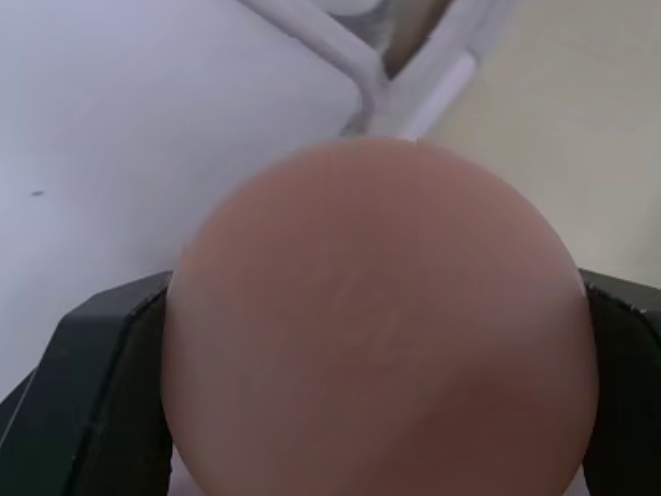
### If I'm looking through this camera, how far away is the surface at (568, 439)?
The camera is 0.081 m from the surface at (568, 439).

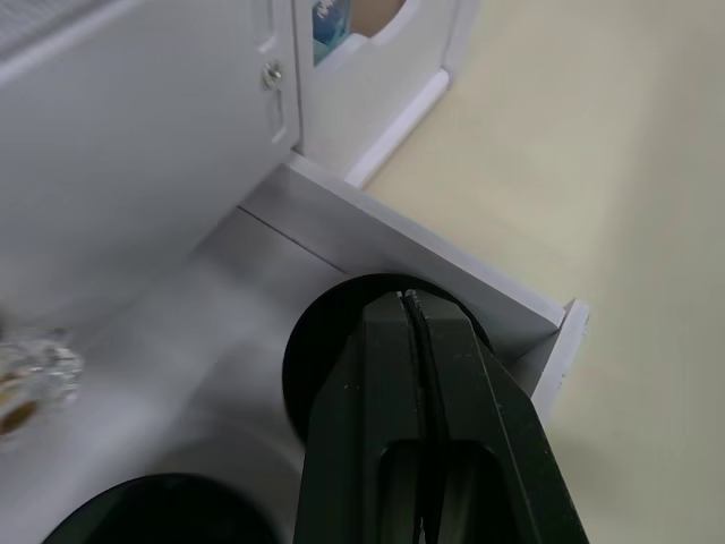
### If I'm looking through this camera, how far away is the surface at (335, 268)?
The camera is 0.144 m from the surface at (335, 268).

